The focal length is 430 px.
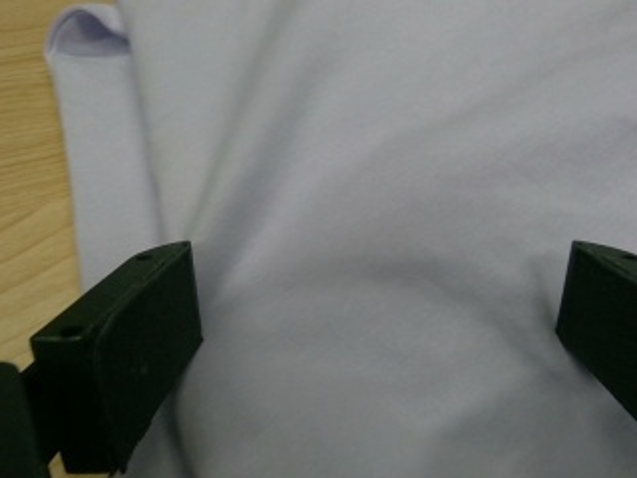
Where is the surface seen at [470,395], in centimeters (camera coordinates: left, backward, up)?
(-3.0, -8.5, -3.1)

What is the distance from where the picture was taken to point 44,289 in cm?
11.2

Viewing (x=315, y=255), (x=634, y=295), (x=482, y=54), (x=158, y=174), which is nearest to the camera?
(x=634, y=295)

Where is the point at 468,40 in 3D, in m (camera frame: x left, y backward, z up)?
(-0.053, -0.149, 0.070)

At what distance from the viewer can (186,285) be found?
8.8 cm

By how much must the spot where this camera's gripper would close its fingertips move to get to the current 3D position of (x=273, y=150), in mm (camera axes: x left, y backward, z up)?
(26, -1, 31)

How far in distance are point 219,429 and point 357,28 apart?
134mm

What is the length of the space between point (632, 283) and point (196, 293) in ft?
0.273

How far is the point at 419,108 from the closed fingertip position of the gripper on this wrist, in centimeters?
5.2

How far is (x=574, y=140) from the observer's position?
118 millimetres

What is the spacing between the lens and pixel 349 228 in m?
0.100

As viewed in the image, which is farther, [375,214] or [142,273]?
[375,214]

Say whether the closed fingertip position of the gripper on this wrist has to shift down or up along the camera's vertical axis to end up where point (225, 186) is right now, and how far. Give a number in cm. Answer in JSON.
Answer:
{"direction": "up", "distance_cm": 2.0}

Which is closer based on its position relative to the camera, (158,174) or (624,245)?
(624,245)

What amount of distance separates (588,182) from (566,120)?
22 mm

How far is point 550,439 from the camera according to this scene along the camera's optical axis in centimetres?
8.2

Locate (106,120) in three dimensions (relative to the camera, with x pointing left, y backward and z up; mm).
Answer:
(67, -138, 37)

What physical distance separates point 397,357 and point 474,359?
0.016 m

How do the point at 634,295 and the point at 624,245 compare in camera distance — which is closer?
the point at 634,295

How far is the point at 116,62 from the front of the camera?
150mm

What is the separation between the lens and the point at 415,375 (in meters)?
0.088

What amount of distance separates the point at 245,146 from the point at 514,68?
0.094 metres

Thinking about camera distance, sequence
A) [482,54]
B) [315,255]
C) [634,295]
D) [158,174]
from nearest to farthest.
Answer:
[634,295]
[315,255]
[158,174]
[482,54]

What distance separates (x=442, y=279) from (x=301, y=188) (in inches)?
1.57

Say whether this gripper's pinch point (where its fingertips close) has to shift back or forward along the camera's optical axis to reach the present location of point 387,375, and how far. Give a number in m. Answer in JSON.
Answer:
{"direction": "back", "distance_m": 0.025}

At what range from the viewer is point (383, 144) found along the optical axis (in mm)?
117

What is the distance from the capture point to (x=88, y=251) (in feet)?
0.381
